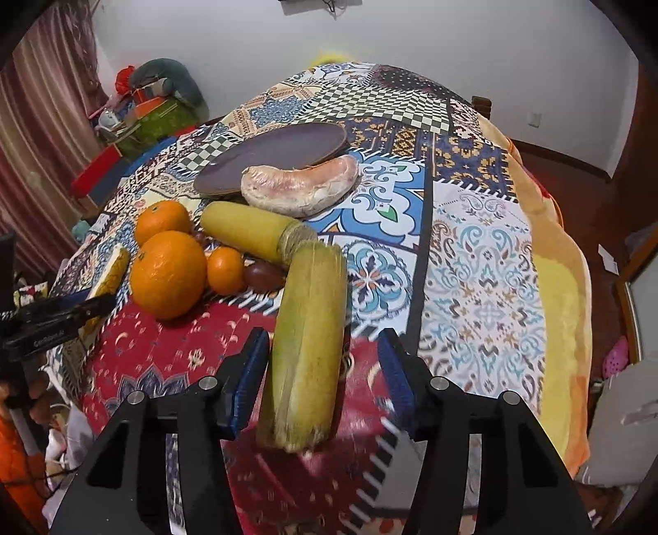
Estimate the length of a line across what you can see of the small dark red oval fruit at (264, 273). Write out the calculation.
True span ≈ 2.2 cm
Opposite edges: (264, 261), (264, 293)
Span in pixels = 293 − 261 = 32 px
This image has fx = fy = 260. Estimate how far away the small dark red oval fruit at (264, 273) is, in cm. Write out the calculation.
Distance from the camera = focal length × true span / span in pixels = 260 × 2.2 / 32 = 17.9 cm
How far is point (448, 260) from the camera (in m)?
0.17
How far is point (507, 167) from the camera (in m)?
0.22
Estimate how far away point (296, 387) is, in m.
0.09
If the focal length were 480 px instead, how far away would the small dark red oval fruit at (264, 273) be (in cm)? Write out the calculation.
Distance from the camera = focal length × true span / span in pixels = 480 × 2.2 / 32 = 33.0 cm
